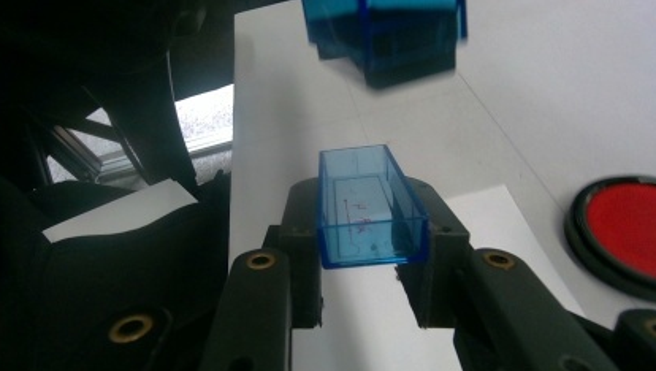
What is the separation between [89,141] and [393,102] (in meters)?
1.508

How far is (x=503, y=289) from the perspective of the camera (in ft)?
0.204

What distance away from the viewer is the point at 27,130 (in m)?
1.083

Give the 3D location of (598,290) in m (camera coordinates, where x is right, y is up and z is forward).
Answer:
(0.131, -0.051, 0.165)

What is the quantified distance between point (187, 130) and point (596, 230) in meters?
1.364

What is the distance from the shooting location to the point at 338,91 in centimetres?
30.4

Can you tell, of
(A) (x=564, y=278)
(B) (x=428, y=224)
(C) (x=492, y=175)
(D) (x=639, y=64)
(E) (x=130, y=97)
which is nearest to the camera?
(B) (x=428, y=224)

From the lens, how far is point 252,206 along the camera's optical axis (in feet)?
0.788

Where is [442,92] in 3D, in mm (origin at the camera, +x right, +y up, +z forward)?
(92, 74, 276)

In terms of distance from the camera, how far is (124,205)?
286mm

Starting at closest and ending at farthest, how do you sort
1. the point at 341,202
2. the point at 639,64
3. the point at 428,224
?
the point at 428,224 → the point at 341,202 → the point at 639,64

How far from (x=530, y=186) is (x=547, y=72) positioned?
0.390ft

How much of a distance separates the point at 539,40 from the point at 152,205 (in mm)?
360

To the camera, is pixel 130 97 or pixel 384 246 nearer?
pixel 384 246

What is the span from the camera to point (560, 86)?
257 mm

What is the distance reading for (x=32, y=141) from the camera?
1.099 m

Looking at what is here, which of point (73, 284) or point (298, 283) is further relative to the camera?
point (73, 284)

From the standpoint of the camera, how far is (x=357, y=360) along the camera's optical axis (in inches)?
6.55

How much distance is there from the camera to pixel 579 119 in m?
0.233

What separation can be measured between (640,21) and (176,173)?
0.508 meters

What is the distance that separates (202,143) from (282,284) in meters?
1.303

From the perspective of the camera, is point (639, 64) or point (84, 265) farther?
point (639, 64)

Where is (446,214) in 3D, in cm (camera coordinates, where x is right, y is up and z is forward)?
(2.8, -0.7, 8.3)
